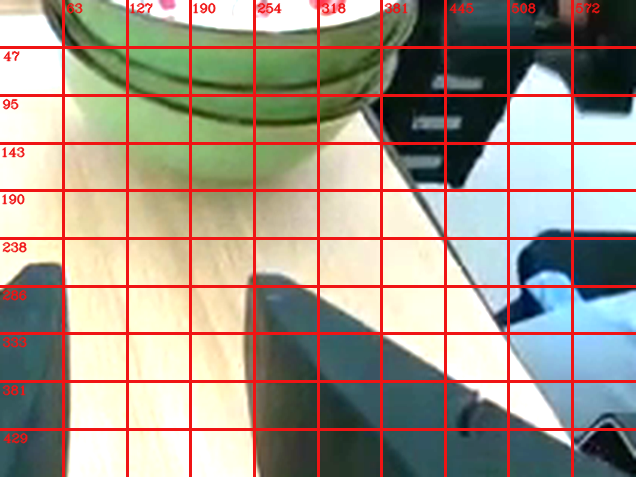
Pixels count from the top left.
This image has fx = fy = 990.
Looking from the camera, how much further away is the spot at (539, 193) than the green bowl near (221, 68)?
1.968 metres
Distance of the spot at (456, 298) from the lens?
0.348 metres
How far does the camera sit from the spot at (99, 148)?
0.346 metres
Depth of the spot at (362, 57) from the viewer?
0.292 metres
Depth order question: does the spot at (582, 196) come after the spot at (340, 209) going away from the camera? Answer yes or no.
Yes
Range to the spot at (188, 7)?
0.356 metres
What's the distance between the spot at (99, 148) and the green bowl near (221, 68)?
0.088 metres
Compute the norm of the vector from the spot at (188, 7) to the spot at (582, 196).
2.011 metres
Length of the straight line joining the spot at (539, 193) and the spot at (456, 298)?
1.942 metres
